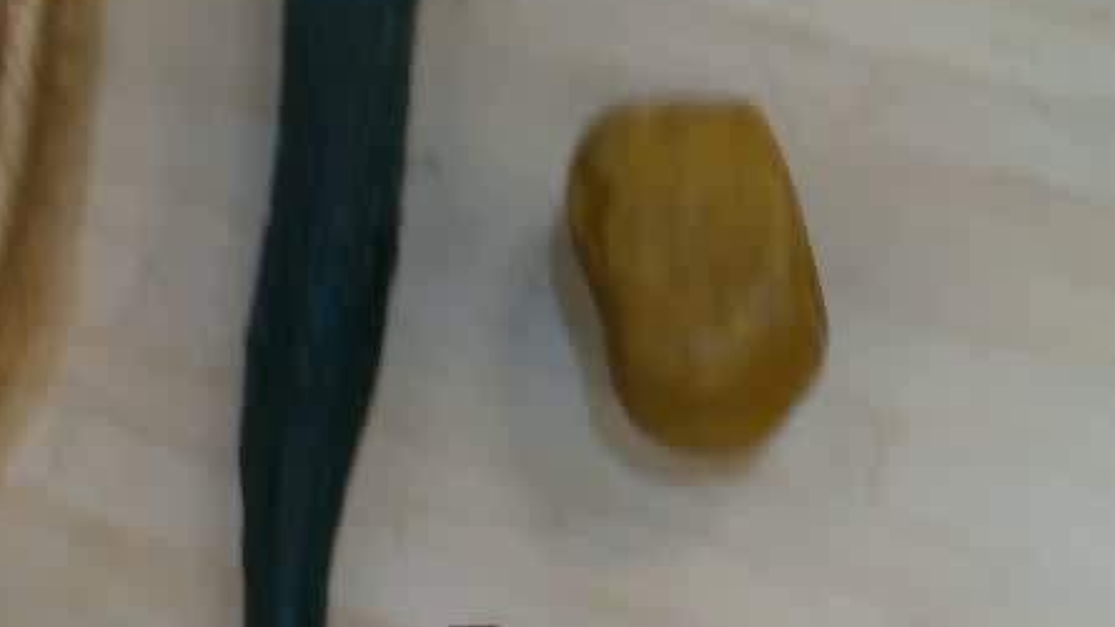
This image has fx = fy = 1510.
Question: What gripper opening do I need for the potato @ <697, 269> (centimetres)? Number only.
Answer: 5.3

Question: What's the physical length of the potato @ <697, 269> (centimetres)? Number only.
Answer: 9.0

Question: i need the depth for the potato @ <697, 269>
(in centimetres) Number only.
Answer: 35.5

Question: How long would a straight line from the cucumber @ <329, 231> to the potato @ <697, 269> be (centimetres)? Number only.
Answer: 9.5

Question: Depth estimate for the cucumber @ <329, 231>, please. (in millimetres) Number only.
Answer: 383

